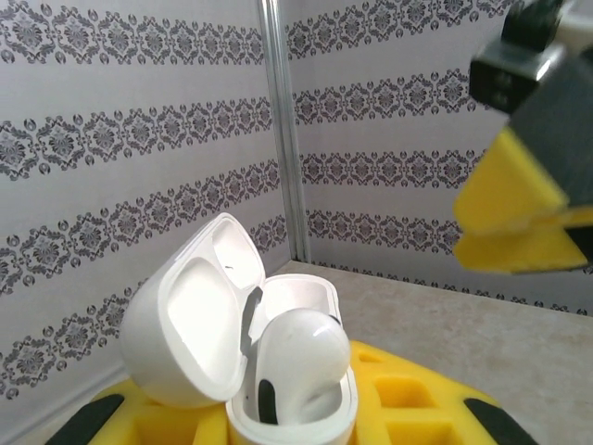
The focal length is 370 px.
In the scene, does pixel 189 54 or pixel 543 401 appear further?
pixel 189 54

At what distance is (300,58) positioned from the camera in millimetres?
758

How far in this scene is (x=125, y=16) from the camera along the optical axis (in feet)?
1.762

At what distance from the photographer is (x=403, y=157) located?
698mm

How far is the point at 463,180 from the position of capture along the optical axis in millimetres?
645

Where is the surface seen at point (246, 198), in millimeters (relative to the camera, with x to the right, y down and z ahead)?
(-94, -56, 774)

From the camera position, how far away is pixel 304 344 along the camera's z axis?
6.2 centimetres

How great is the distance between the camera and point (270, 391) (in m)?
0.063

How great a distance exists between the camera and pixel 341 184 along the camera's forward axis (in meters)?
0.800

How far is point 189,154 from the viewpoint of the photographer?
651mm

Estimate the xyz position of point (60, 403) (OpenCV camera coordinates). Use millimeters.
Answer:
(-321, 249, 504)

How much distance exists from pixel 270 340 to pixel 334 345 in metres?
0.011

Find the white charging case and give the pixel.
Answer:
[294, 433]

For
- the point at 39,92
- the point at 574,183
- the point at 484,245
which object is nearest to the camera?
the point at 574,183

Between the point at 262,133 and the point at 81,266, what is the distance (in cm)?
44.7

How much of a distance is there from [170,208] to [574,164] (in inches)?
23.38

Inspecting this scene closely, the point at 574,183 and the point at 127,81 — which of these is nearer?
the point at 574,183

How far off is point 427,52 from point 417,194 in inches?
9.86
